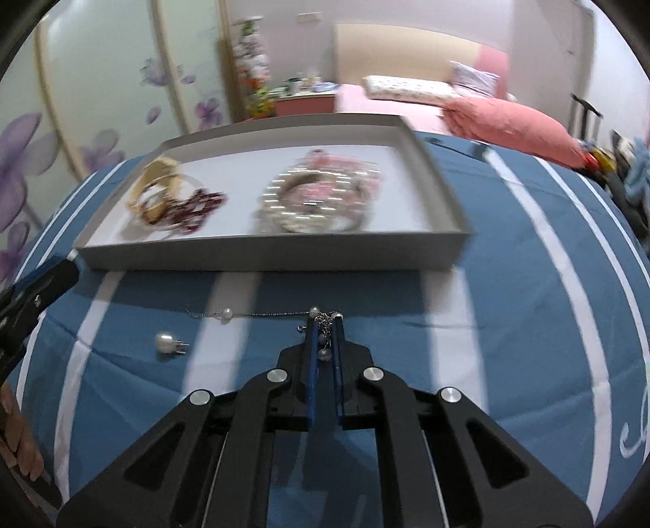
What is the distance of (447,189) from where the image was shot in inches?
6.13

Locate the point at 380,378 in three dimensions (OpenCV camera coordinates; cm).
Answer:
(1.8, 3.7, 7.4)

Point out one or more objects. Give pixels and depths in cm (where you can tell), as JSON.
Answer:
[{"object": "pearl chain necklace", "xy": [260, 314]}, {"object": "loose pearl earring", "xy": [168, 343], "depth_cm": 11.8}, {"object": "grey tray", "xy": [267, 255], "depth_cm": 14.2}]

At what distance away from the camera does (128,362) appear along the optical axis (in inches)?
4.59

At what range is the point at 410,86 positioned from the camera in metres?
1.312

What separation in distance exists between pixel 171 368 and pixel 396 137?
30.5cm

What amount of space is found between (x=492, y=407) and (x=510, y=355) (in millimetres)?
33

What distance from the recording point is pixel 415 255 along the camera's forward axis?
0.448ft

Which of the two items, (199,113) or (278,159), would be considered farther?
(199,113)

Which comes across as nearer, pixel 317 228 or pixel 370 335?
pixel 370 335

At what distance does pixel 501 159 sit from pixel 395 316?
292 mm

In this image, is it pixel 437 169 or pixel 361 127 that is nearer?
pixel 437 169

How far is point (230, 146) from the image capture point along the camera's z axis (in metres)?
0.278

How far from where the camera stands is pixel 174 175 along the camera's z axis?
0.209 m

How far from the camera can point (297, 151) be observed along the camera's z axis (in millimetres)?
261

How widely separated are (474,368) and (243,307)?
135mm

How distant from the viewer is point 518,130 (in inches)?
27.58

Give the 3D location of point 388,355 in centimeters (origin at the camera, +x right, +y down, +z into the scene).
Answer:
(3.2, 4.7, 11.9)
